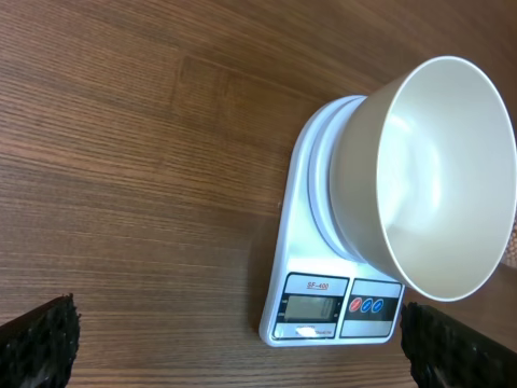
Is the white bowl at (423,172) positioned to the left or right of the gripper in this frame?
Answer:
Right.
what depth is the white bowl at
[meters]
Answer:
0.316 metres.
how far is the scale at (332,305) away from the gripper tips
[meters]
Answer:
0.222 metres.
